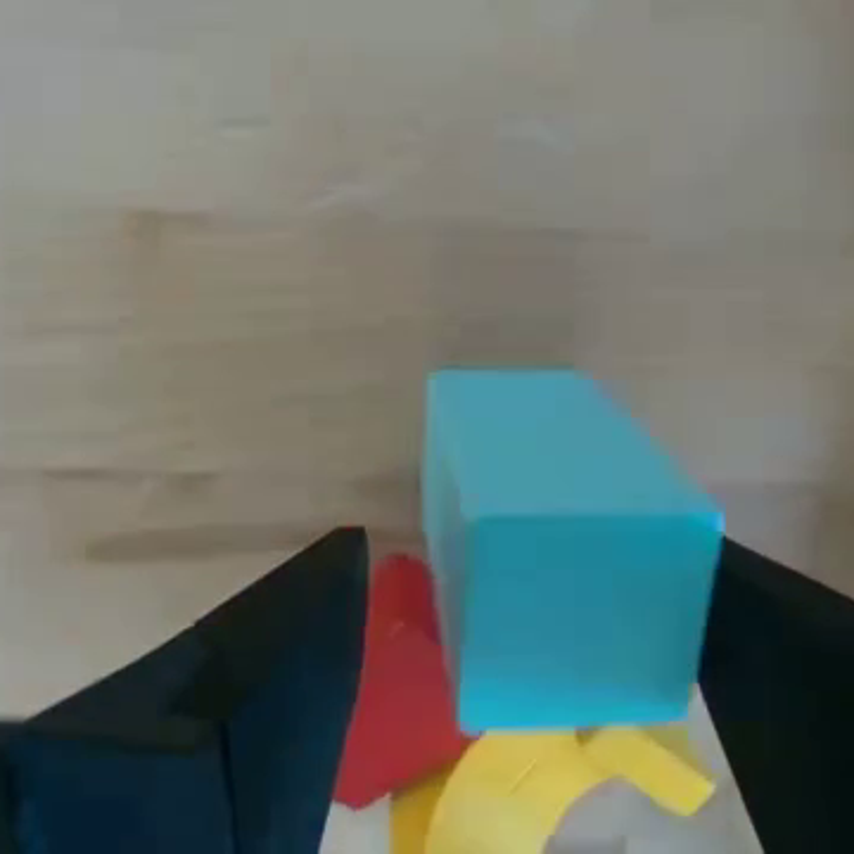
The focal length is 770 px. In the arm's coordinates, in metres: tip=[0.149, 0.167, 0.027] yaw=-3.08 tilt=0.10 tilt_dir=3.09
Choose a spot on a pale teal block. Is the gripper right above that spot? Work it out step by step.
Pale teal block: pixel (572, 530)
Spot straight below the gripper: (529, 550)
Error right in the picture ≈ 0.000 m
Error up in the picture ≈ 0.016 m
Picture right, in the arm's axes = (cos(yaw), sin(yaw)) = (cos(-3.08), sin(-3.08)) = (-0.998, -0.062)
Picture up, in the arm's axes = (-sin(yaw), cos(yaw)) = (0.062, -0.998)
Move = error right * picture right + error up * picture up = 0.000 * (-0.998, -0.062) + 0.016 * (0.062, -0.998) = (0.001, -0.016) m
Target = tip + move = (0.149, 0.167) + (0.001, -0.016) = (0.150, 0.151) m
Distance to move = sqrt(0.001^2 + (-0.016)^2) = 0.016 m
Lined up (within 0.02 m)? 0.016 < 0.02, so yes
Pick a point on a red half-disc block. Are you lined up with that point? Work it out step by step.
Red half-disc block: pixel (404, 738)
Spot straight below the gripper: (529, 550)
Error right in the picture ≈ -0.018 m
Error up in the picture ≈ -0.049 m
Picture right, in the arm's axes = (cos(yaw), sin(yaw)) = (cos(-3.08), sin(-3.08)) = (-0.998, -0.062)
Picture up, in the arm's axes = (-sin(yaw), cos(yaw)) = (0.062, -0.998)
Move = error right * picture right + error up * picture up = -0.018 * (-0.998, -0.062) + (-0.049) * (0.062, -0.998) = (0.015, 0.050) m
Target = tip + move = (0.149, 0.167) + (0.015, 0.050) = (0.164, 0.217) m
Distance to move = sqrt(0.015^2 + 0.050^2) = 0.052 m
Lined up (within 0.02 m)? 0.052 >= 0.02, so no
